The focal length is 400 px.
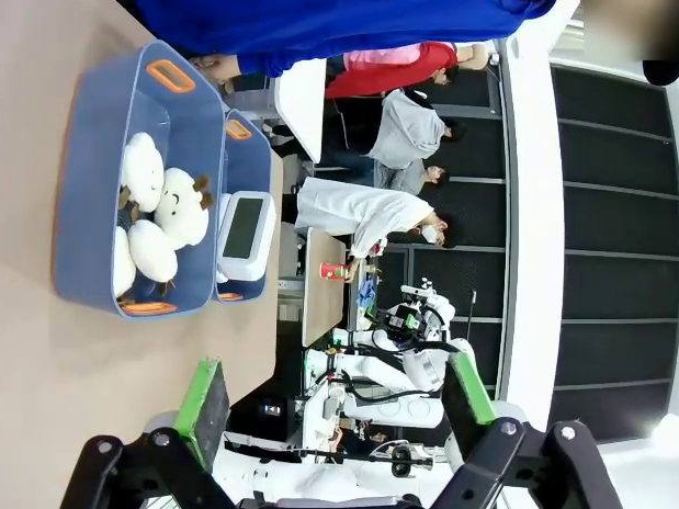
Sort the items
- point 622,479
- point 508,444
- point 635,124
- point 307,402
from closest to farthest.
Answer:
point 508,444 → point 307,402 → point 622,479 → point 635,124

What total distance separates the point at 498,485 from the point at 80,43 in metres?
0.484

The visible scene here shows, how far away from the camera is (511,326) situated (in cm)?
392.7

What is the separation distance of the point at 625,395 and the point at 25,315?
5126 millimetres

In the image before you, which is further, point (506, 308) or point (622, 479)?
point (506, 308)

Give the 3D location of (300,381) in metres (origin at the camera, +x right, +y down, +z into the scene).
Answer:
(-0.196, 0.630, 1.905)

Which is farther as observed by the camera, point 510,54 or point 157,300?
point 510,54

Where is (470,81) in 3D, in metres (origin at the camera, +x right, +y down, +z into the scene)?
(1.467, -1.943, 4.027)

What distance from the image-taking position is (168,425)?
0.103m

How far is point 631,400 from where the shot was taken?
3538 mm

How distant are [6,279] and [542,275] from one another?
4.214 m

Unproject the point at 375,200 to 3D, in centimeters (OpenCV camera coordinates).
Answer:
(18.8, -28.2, 204.7)

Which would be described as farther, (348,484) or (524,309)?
(524,309)

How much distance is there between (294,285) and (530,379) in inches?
121.58

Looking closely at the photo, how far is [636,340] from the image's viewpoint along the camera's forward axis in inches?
139.98

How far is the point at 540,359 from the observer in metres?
3.723

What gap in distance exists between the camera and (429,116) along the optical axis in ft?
9.742

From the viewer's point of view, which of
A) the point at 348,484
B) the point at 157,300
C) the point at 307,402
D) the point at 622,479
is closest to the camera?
the point at 157,300

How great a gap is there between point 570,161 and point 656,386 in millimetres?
2867

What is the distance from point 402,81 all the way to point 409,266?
2.818m

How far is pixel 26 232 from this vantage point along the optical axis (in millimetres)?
287

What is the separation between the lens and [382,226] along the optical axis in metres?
2.025

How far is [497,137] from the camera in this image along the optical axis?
4056mm
